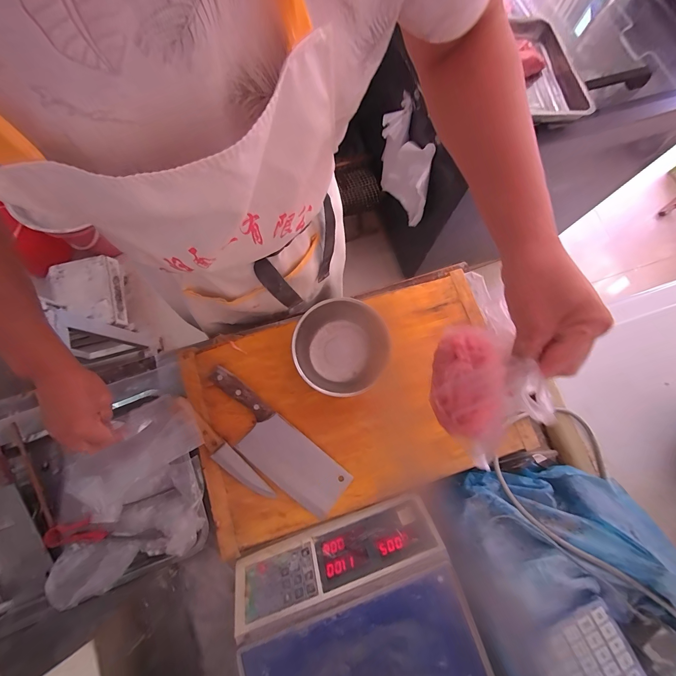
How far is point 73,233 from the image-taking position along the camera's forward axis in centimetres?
140.3

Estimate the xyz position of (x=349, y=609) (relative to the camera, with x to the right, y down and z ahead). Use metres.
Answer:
(0.016, 0.381, 0.429)

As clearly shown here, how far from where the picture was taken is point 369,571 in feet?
1.537

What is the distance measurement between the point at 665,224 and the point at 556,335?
102.81 inches

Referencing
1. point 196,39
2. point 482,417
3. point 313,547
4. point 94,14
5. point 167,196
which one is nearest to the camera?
point 94,14

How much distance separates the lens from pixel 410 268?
4.320 ft

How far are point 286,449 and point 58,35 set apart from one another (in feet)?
1.713

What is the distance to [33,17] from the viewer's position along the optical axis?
0.418 ft

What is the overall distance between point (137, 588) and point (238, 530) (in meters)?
0.152

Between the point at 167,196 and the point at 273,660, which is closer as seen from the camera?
the point at 167,196

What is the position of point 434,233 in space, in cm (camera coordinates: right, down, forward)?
(33.8, -36.4, 107.0)

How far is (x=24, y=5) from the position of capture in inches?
4.88

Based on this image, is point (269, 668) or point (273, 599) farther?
point (273, 599)

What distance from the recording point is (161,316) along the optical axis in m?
1.597

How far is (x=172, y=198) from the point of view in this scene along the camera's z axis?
216 mm

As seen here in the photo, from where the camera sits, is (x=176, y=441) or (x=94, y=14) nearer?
(x=94, y=14)

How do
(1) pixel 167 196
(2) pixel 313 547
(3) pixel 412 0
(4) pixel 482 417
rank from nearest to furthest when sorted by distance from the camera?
(1) pixel 167 196, (3) pixel 412 0, (4) pixel 482 417, (2) pixel 313 547

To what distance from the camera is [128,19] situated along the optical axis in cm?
13.8

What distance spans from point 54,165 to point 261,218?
0.180 metres

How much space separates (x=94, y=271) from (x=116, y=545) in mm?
1352

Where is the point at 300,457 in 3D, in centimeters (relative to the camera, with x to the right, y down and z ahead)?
(-6.5, 20.9, 53.5)

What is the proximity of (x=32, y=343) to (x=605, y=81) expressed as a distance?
4.876 feet

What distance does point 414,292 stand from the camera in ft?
2.043
